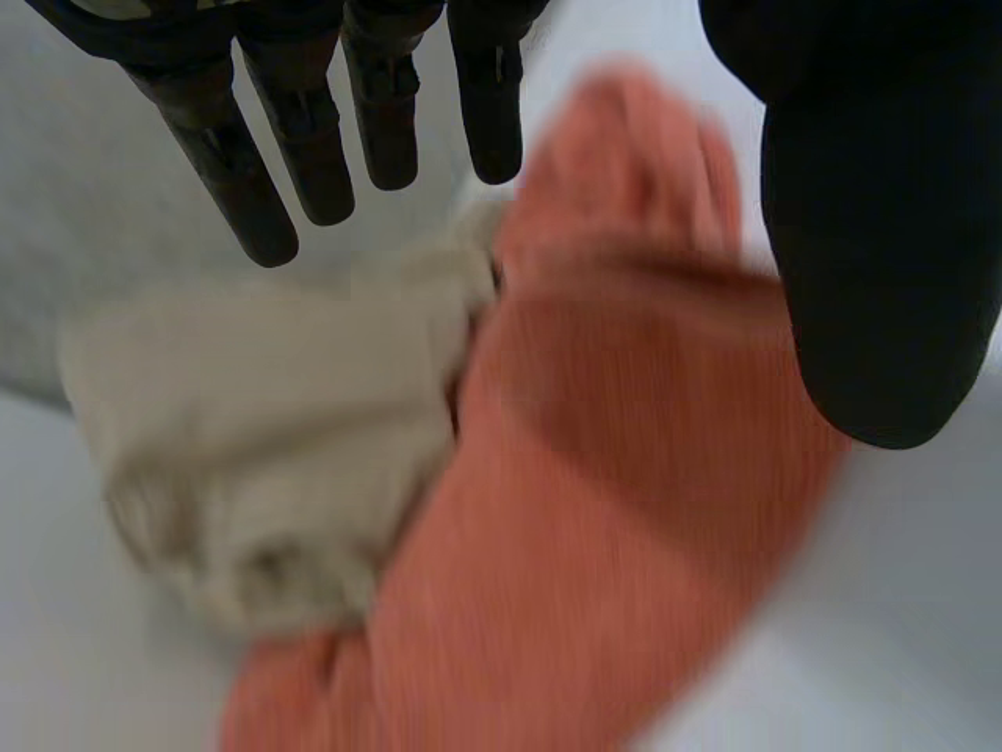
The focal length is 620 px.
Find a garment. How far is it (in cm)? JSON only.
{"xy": [266, 422], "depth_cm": 29.3}
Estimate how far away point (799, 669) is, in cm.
15.2
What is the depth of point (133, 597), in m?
0.44
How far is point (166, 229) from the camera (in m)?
0.51
